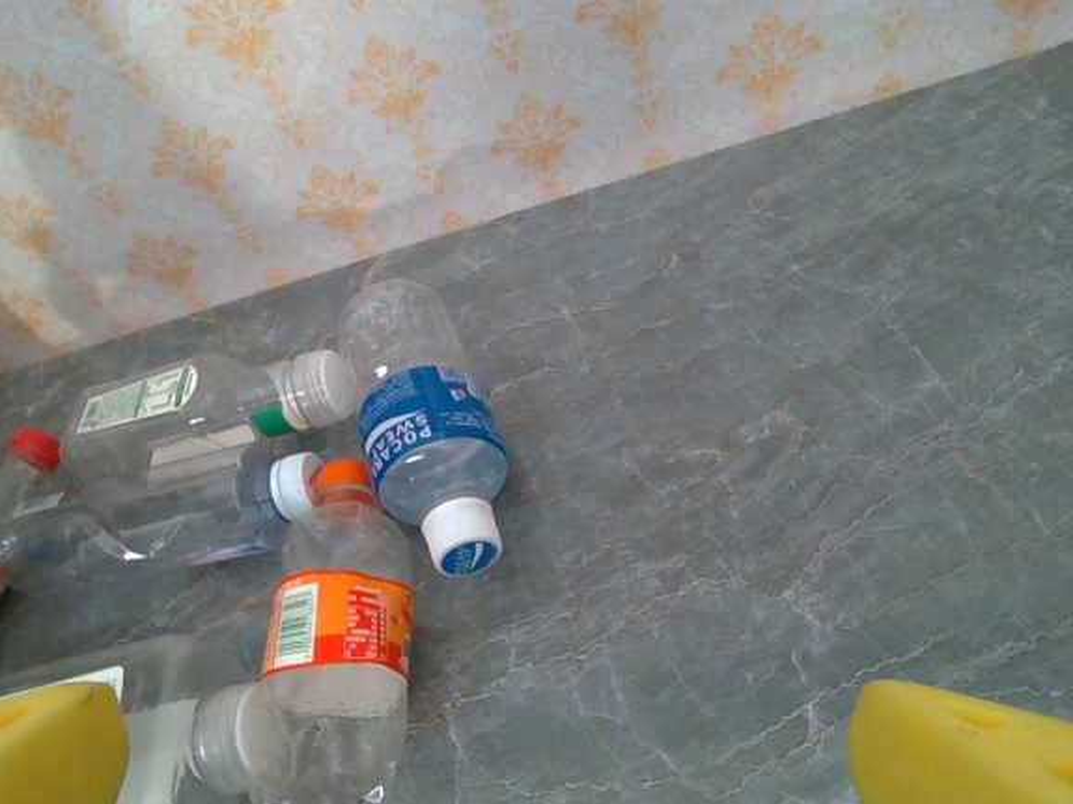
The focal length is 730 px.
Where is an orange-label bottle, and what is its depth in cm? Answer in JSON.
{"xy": [336, 616], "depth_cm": 28.2}
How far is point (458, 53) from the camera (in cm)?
42.3
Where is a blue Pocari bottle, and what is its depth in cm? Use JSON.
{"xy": [431, 443], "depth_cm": 31.0}
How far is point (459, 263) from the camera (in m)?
0.473
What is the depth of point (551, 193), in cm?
49.0
